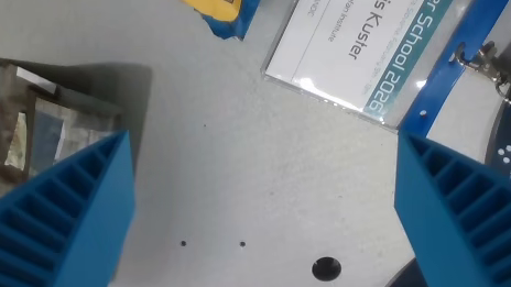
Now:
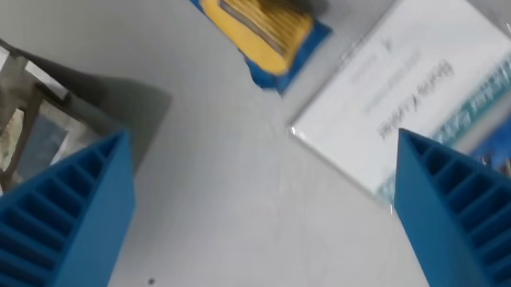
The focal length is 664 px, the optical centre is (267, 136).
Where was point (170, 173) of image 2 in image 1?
[170, 139]
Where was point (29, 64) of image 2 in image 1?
[18, 70]
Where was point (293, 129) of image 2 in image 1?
[268, 71]
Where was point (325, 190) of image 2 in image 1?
[316, 122]
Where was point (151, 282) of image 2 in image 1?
[183, 243]
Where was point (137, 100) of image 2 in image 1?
[122, 80]
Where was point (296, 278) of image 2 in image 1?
[314, 211]
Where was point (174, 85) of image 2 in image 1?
[150, 57]
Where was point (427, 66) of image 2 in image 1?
out of view
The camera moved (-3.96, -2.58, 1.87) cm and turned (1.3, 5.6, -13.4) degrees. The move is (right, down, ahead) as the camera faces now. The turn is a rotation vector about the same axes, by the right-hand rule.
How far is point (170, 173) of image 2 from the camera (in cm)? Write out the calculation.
In image 1: (170, 139)
Lens distortion: small
Corrected for the turn = (170, 139) rotated by (-1.3, -5.6, 13.4) degrees = (103, 123)
Disparity in x = 103 - 170 = -67 px
Pixels from centre = 103 - 267 = -164 px
Depth = (focal length * move right - pixels from centre * move ahead) / disparity = (664 * (-3.96) - (-164) * 1.87) / (-67) = (-2629.44 - (-306.68)) / (-67) = -2322.76 / (-67) = 34.7 cm
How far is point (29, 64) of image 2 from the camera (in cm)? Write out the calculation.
In image 1: (18, 70)
Lens distortion: small
Corrected for the turn = (18, 70) rotated by (-1.3, -5.6, 13.4) degrees = (-36, 17)
Disparity in x = -36 - 29 = -65 px
Pixels from centre = -36 - 267 = -303 px
Depth = (focal length * move right - pixels from centre * move ahead) / disparity = (664 * (-3.96) - (-303) * 1.87) / (-65) = (-2629.44 - (-566.61)) / (-65) = -2062.83 / (-65) = 31.7 cm
